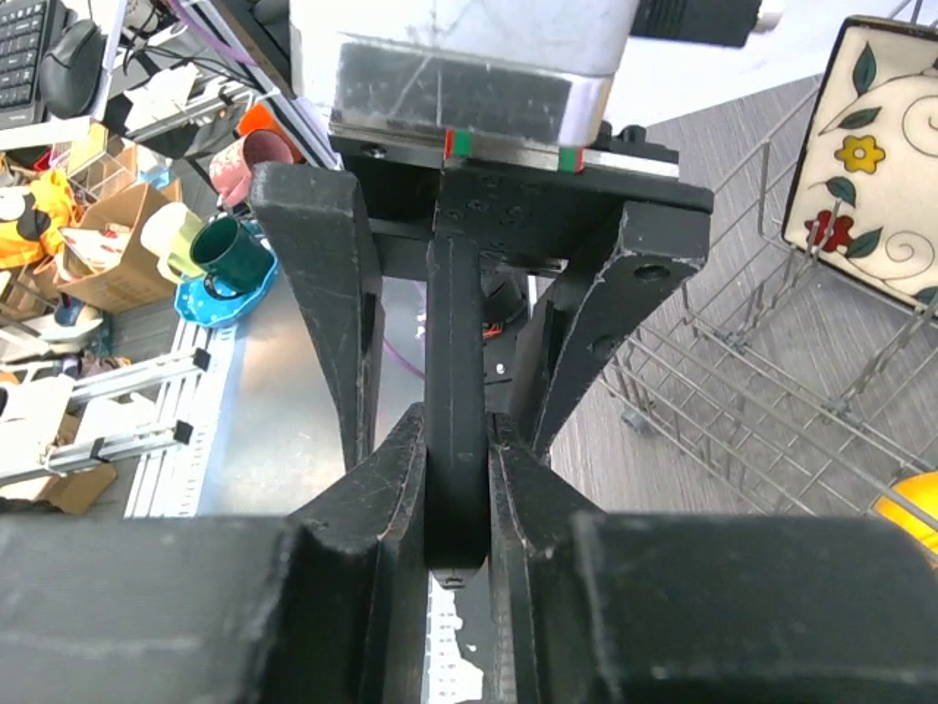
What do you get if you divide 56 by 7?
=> Dividing 56 by 7 gives 8.
Where along the depth axis is the object at (455, 338), counting from the camera in cm? Leave out the unit.
=> 12.0
Okay, and how long is the object at (455, 338) in cm? Leave out the unit.
=> 7.5
How wide is the object at (455, 338), for grasping purposes in cm? Leave out the unit.
=> 1.2
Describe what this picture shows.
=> A black robotic gripper is seen up close over a cluttered workspace, with mugs and a cardboard box on the left and a wire rack holding a flower-patterned plate on the right.
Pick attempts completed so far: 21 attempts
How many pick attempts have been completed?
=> 21 attempts
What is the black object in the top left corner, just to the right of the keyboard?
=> It is a computer mouse.
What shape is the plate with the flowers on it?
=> Square with rounded corners
